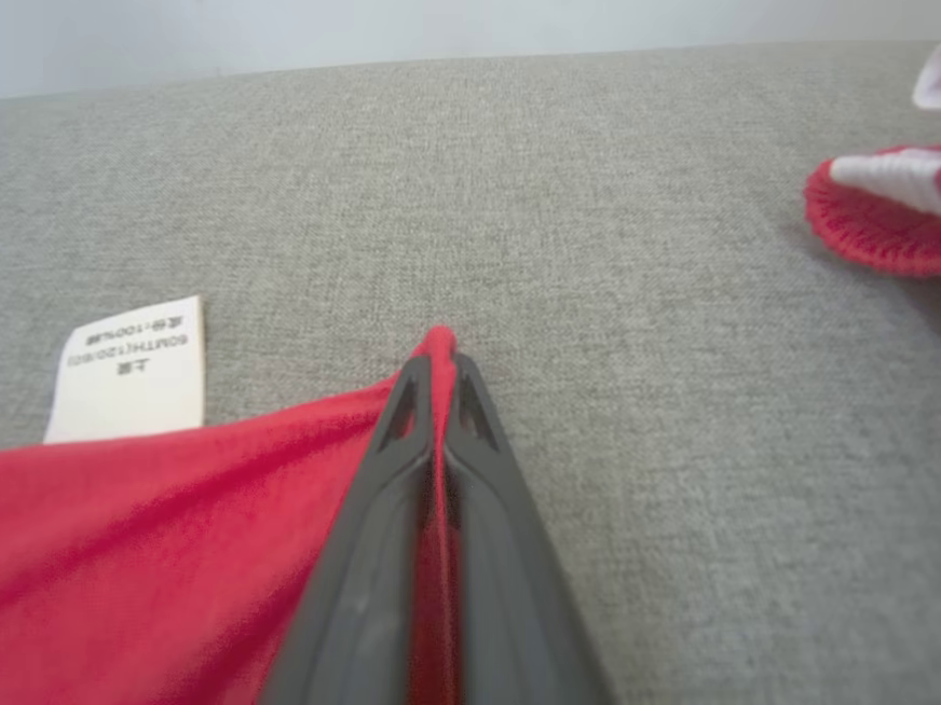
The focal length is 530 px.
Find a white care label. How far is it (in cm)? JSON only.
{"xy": [128, 383], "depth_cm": 10.1}
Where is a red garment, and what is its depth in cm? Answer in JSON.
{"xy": [71, 571], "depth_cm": 8.6}
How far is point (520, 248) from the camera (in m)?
0.12
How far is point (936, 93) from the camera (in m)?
0.10
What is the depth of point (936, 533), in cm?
7.5
